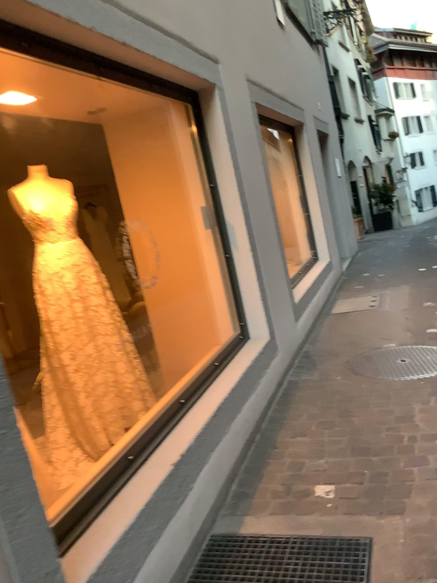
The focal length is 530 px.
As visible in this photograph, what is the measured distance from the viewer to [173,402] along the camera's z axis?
2.68 m

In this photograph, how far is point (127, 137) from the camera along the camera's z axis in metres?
3.58

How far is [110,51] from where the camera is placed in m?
2.19

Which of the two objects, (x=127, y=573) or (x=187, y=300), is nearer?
(x=127, y=573)

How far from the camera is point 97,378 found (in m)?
3.19

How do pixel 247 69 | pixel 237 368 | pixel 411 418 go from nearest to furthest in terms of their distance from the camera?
pixel 411 418 < pixel 237 368 < pixel 247 69

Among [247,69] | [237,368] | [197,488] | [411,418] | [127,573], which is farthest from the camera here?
[247,69]

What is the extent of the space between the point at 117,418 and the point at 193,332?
2.70 feet

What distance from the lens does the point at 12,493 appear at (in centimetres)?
130

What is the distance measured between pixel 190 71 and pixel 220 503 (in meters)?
2.29

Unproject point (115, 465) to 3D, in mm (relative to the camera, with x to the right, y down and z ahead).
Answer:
(-400, 674, 2068)

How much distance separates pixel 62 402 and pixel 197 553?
1483 millimetres

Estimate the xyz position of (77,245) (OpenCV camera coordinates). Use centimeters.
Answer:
(-85, -28, 319)

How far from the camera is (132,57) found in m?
2.36

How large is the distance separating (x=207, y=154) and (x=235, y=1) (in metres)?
1.56

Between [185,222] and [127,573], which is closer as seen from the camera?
[127,573]

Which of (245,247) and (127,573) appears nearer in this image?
(127,573)

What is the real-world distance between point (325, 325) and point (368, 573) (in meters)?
3.26

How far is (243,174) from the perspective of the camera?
3616mm

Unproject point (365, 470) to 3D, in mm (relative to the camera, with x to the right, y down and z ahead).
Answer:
(668, 812, 2443)

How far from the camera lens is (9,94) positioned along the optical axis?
2.42m

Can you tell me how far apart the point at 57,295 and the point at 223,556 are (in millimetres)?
1751

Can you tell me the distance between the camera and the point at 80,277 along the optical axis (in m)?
3.18
